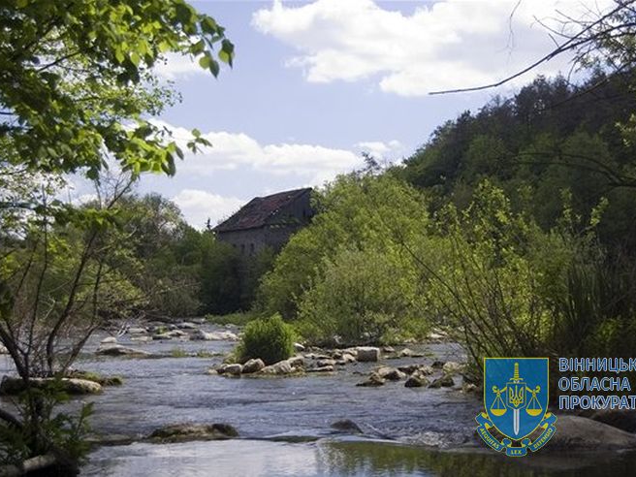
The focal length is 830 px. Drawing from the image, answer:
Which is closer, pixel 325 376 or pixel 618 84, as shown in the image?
pixel 618 84

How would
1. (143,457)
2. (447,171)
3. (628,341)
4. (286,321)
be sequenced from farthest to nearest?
(447,171) → (286,321) → (628,341) → (143,457)

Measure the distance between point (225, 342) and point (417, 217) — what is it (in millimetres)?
13854

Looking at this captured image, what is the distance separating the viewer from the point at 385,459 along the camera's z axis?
9604mm

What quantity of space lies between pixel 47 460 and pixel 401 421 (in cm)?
619

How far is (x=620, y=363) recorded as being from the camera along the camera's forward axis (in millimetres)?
13224

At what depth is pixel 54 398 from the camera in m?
8.29

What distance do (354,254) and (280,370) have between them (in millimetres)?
12323

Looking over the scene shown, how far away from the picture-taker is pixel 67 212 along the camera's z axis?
7.08m

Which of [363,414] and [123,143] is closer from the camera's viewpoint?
[123,143]

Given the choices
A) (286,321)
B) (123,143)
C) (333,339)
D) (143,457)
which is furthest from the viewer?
(286,321)

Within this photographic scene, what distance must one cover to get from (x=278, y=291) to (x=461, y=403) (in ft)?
95.2

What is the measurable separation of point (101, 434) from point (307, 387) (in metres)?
7.32

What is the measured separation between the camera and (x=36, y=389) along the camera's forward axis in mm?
8528

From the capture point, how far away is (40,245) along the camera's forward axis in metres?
9.95

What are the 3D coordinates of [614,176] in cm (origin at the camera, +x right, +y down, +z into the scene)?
(148, -31, 413)

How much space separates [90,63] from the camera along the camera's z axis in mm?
7362

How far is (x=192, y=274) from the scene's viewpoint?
204 feet

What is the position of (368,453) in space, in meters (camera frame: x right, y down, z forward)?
(0.62, 2.60, 10.03)

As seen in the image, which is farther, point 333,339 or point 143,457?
point 333,339

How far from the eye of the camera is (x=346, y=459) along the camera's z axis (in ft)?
31.6

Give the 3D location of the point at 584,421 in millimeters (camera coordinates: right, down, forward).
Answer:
(3369, 2313, 10477)

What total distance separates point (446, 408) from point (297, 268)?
97.5 feet
